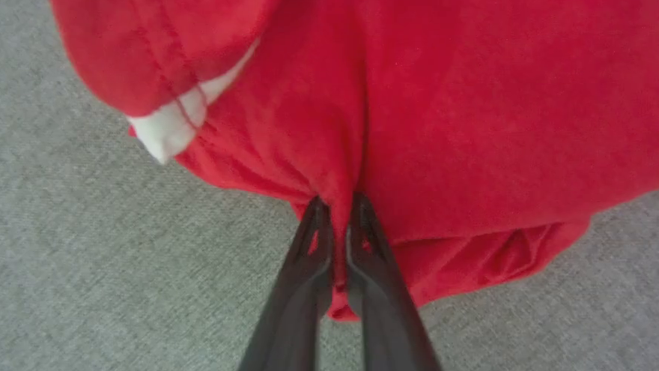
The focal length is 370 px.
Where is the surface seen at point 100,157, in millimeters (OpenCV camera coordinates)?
(-76, -10, 126)

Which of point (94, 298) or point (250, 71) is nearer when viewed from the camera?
point (250, 71)

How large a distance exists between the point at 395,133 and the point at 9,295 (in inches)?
5.63

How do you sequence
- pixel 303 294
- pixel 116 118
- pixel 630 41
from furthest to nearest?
pixel 116 118, pixel 630 41, pixel 303 294

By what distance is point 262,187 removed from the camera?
11.0 centimetres

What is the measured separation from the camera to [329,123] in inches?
4.09

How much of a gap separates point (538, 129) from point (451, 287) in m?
0.051

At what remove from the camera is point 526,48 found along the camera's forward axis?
10.0 centimetres

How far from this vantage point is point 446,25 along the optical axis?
0.103 m

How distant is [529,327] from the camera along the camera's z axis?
0.111 metres

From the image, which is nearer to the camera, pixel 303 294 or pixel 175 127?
pixel 303 294

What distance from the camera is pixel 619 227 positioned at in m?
0.105

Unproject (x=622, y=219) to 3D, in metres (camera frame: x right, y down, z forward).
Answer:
(0.088, 0.011, 0.105)

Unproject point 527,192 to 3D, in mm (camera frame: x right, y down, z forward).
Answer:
(55, 2, 99)

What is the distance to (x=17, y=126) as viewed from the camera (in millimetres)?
131

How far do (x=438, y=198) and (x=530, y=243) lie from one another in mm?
29

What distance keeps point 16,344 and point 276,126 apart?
0.398 ft

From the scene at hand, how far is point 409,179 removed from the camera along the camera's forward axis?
0.343 feet

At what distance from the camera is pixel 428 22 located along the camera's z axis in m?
0.103

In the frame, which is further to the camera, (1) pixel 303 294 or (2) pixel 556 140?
(2) pixel 556 140

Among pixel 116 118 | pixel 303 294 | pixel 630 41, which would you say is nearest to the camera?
pixel 303 294

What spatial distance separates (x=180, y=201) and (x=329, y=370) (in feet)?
0.231
